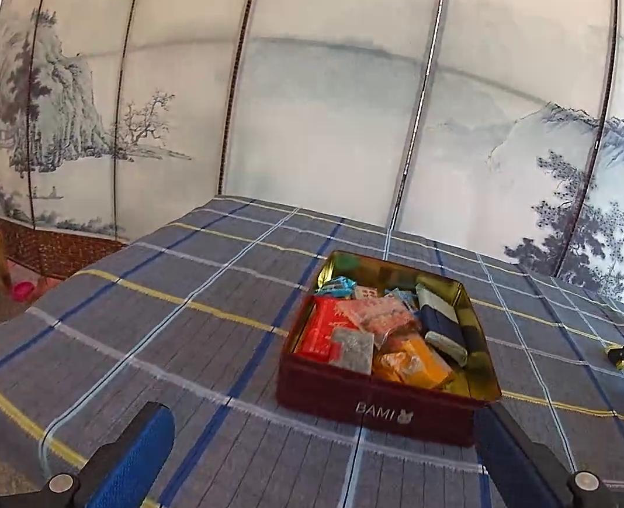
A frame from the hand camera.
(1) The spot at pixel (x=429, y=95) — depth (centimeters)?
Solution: 81.5
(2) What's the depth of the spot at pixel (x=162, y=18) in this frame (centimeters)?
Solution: 91.5
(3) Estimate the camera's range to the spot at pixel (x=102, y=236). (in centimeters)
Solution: 126.8
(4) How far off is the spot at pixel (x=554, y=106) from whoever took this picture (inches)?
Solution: 28.6
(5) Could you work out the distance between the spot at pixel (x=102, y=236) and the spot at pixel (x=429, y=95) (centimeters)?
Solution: 125.1
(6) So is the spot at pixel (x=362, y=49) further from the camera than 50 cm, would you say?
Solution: yes
